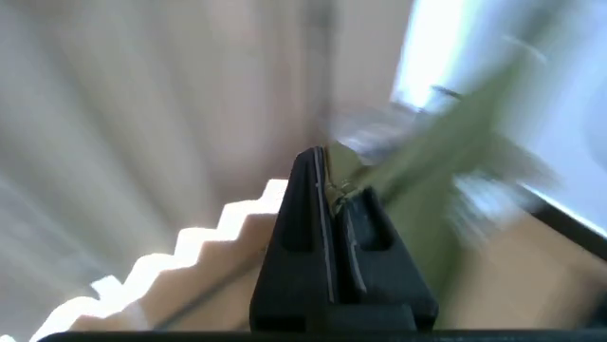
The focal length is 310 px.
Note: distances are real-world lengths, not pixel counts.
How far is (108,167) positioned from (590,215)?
143.8cm

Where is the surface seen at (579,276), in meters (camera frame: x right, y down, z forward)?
(0.900, 0.337, 0.968)

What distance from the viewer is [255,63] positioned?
2.681ft

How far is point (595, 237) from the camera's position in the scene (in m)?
0.98

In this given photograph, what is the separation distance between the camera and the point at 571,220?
1.03 metres

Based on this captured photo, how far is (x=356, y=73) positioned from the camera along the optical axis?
3.500 feet

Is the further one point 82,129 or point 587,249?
point 587,249

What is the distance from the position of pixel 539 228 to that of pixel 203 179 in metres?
1.18

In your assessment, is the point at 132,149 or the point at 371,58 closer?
the point at 132,149

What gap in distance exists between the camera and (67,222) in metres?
0.77

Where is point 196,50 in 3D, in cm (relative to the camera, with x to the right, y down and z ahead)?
(-23.6, -28.1, 71.8)

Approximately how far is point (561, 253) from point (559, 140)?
38.1 cm

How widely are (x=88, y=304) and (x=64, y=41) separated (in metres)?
0.81

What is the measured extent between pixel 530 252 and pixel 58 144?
1400mm

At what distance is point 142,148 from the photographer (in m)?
0.80

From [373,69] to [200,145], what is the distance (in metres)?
0.67

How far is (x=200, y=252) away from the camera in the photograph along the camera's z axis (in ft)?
3.65

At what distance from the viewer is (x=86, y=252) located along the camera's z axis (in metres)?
0.86

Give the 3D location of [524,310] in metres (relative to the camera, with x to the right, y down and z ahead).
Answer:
(0.676, 0.416, 0.907)

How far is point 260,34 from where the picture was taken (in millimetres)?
777

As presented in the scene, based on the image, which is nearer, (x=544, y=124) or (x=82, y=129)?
(x=82, y=129)
